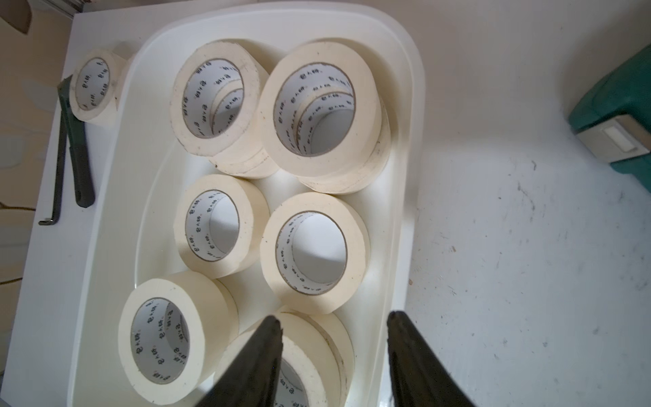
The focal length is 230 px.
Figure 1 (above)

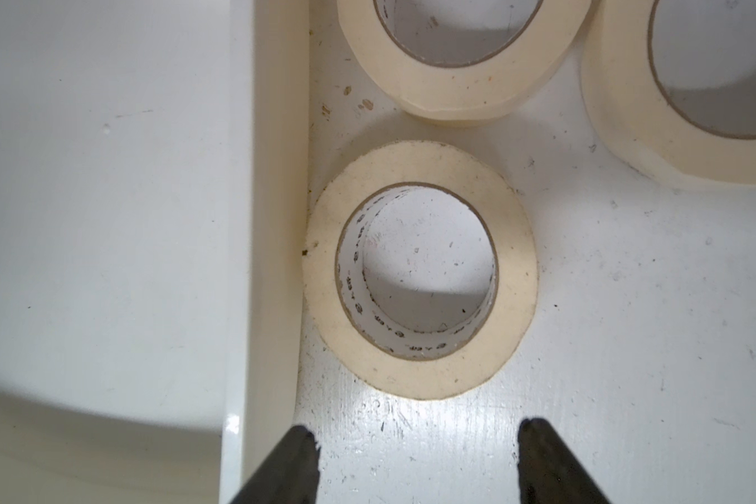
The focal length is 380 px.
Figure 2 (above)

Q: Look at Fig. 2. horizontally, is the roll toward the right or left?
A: right
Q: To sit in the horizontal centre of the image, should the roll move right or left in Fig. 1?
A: right
